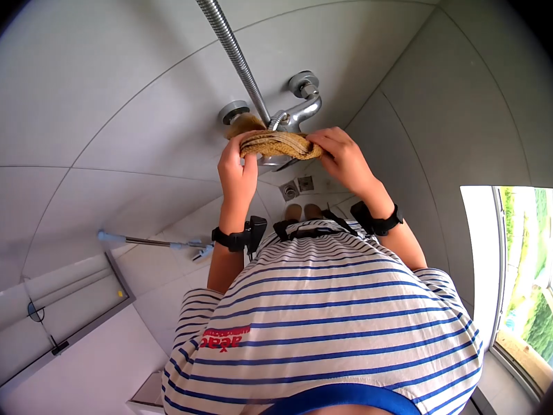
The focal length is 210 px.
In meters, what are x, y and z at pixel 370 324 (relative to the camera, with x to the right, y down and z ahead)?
(0.090, 0.108, 0.164)

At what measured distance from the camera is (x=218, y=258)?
0.371 m

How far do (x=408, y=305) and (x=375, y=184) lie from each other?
0.212 meters

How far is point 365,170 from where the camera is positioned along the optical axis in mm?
324

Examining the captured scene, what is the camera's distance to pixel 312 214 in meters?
1.335

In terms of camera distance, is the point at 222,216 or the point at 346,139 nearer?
the point at 346,139

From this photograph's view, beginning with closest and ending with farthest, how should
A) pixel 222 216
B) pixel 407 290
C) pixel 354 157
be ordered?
1. pixel 407 290
2. pixel 354 157
3. pixel 222 216

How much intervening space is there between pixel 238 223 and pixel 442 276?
0.380m

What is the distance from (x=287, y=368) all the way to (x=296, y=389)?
0.021 meters

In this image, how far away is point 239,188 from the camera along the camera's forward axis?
1.110ft

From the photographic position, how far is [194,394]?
13.0 cm

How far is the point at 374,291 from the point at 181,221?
55.96 inches

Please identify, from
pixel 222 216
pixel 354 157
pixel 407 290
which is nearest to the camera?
pixel 407 290

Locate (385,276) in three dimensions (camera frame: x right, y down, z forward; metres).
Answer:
(0.124, 0.076, 0.210)

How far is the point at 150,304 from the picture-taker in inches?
58.31

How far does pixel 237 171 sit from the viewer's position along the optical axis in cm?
32.8

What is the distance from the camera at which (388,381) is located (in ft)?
0.363

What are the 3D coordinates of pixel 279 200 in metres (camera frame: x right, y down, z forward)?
(0.020, -0.042, 1.372)

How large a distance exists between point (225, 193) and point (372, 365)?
1.063ft

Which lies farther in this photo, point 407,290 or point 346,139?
point 346,139

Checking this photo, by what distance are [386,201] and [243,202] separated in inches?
9.83

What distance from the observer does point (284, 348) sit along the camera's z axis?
0.158 meters

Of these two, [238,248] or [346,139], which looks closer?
[346,139]
